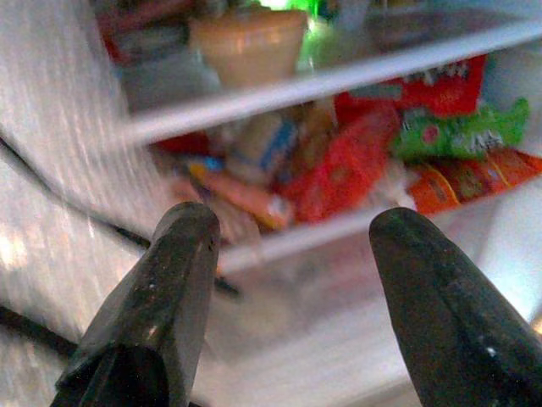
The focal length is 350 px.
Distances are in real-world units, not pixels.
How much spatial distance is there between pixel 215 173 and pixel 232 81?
146mm

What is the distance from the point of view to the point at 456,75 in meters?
0.413

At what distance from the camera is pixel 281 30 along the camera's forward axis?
1.002ft

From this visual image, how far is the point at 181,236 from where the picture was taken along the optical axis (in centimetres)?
7.6

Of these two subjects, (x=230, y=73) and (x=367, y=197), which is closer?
(x=230, y=73)

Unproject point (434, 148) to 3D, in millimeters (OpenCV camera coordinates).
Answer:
(212, -72, 448)

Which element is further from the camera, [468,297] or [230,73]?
[230,73]

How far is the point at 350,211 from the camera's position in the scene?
0.460 m

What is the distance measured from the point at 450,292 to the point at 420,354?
0.75 inches

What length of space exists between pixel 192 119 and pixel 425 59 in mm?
240

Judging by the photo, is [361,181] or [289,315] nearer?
[361,181]

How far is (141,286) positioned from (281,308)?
0.530 m

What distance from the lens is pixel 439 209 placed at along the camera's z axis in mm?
447

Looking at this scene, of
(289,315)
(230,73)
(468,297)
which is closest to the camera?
(468,297)

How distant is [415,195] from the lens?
449mm

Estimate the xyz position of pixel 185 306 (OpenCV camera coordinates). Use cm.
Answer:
(-1.6, 1.9, 6.4)

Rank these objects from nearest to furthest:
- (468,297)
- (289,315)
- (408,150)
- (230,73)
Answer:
(468,297) < (230,73) < (408,150) < (289,315)

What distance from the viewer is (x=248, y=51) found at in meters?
0.310

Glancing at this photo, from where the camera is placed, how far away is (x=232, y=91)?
12.98 inches

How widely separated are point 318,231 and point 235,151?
0.154 metres

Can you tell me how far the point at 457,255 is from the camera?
0.072 metres

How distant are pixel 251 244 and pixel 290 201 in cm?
7.8

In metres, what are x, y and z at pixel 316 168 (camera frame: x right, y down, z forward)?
(0.056, -0.047, 0.453)
